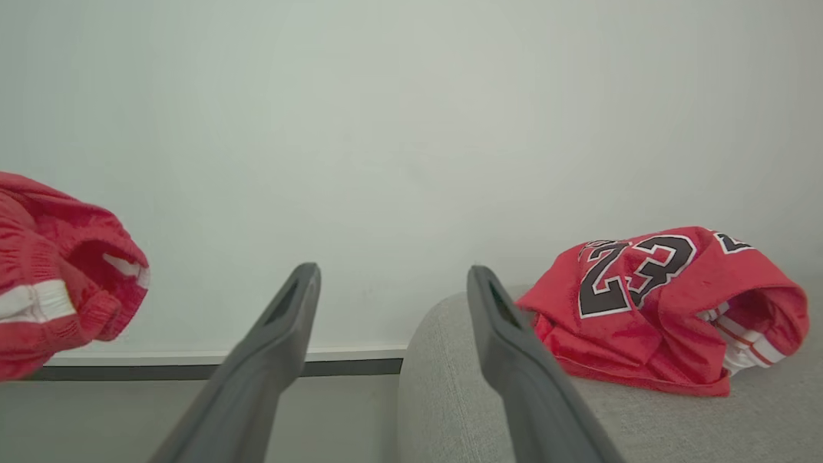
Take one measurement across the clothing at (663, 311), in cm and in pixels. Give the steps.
Physical size ~ 12.7 cm
Endpoints: (650, 388), (678, 228)
Size in pixels = sqrt((678 - 650)**2 + (388 - 228)**2) = 162 px
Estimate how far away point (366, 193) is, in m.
0.644
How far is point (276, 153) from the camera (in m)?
0.608
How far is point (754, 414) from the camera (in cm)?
24.8
